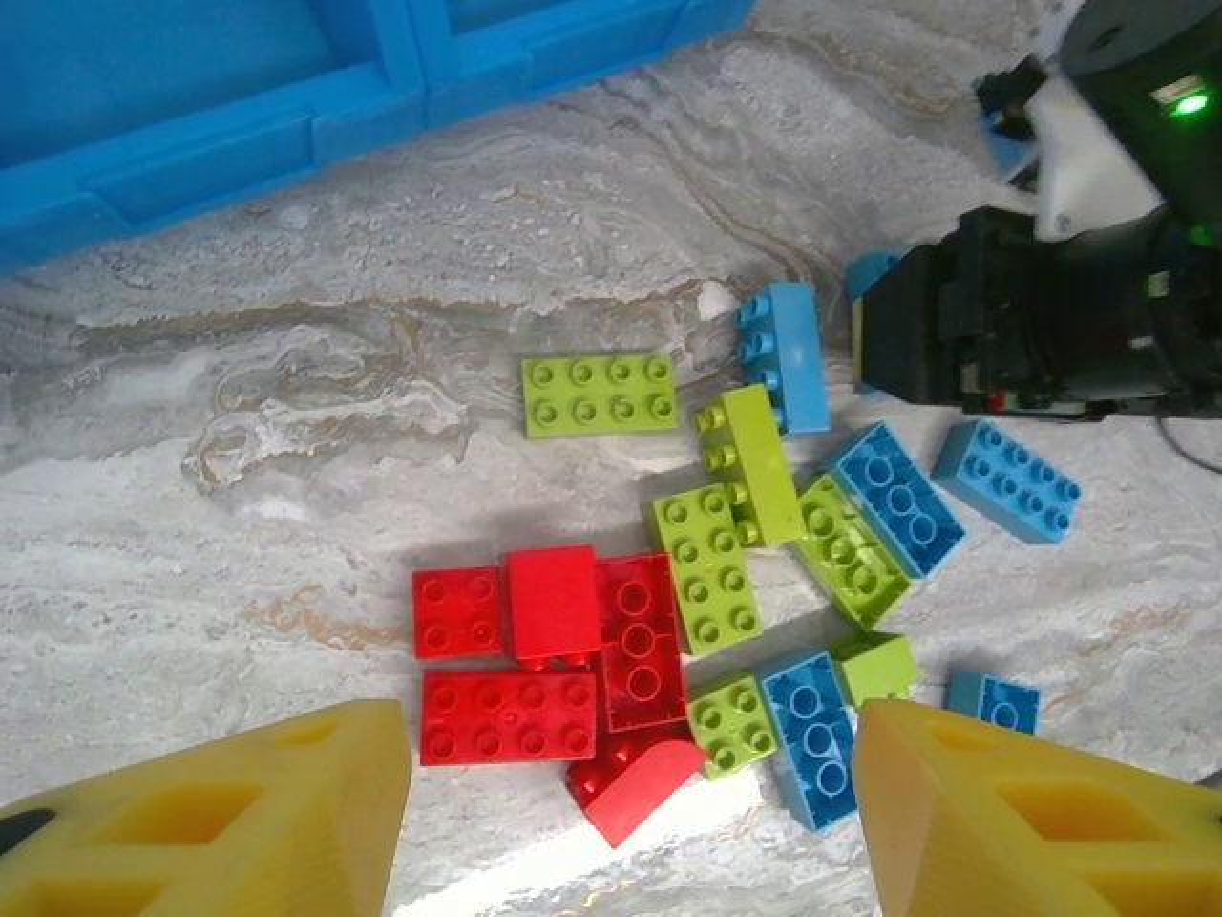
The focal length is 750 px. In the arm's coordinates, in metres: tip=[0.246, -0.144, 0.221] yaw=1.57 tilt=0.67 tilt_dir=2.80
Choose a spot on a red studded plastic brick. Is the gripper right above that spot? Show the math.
Red studded plastic brick: at (485, 717)
Where the gripper would land: (498, 648)
Offset right in the picture ~ -0.003 m
Offset up in the picture ~ -0.025 m
Picture right, in the arm's axes = (cos(yaw), sin(yaw)) = (cos(1.57), sin(1.57)) = (0.001, 1.000)
Picture up, in the arm's axes = (-sin(yaw), cos(yaw)) = (-1.000, 0.001)
Move = offset right * picture right + offset up * picture up = -0.003 * (0.001, 1.000) + (-0.025) * (-1.000, 0.001) = (0.025, -0.003) m
New position = tip + move = (0.246, -0.144) + (0.025, -0.003) = (0.271, -0.147) m
Distance to move = sqrt(0.025**2 + (-0.003)**2) = 0.025 m
Lined up (within 0.02 m)? 0.025 >= 0.02, so no
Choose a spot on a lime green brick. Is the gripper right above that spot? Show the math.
Lime green brick: at (842, 553)
Where the gripper would land: (498, 648)
Offset right in the picture ~ 0.150 m
Offset up in the picture ~ 0.037 m
Picture right, in the arm's axes = (cos(yaw), sin(yaw)) = (cos(1.57), sin(1.57)) = (0.001, 1.000)
Picture up, in the arm's axes = (-sin(yaw), cos(yaw)) = (-1.000, 0.001)
Move = offset right * picture right + offset up * picture up = 0.150 * (0.001, 1.000) + 0.037 * (-1.000, 0.001) = (-0.037, 0.150) m
New position = tip + move = (0.246, -0.144) + (-0.037, 0.150) = (0.209, 0.006) m
Distance to move = sqrt((-0.037)**2 + 0.150**2) = 0.154 m
Lined up (within 0.02 m)? 0.154 >= 0.02, so no
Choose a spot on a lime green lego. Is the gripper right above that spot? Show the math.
Lime green lego: at (579, 396)
Where the gripper would land: (498, 648)
Offset right in the picture ~ 0.031 m
Offset up in the picture ~ 0.098 m
Picture right, in the arm's axes = (cos(yaw), sin(yaw)) = (cos(1.57), sin(1.57)) = (0.001, 1.000)
Picture up, in the arm's axes = (-sin(yaw), cos(yaw)) = (-1.000, 0.001)
Move = offset right * picture right + offset up * picture up = 0.031 * (0.001, 1.000) + 0.098 * (-1.000, 0.001) = (-0.098, 0.031) m
New position = tip + move = (0.246, -0.144) + (-0.098, 0.031) = (0.148, -0.113) m
Distance to move = sqrt((-0.098)**2 + 0.031**2) = 0.103 m
Lined up (within 0.02 m)? 0.103 >= 0.02, so no
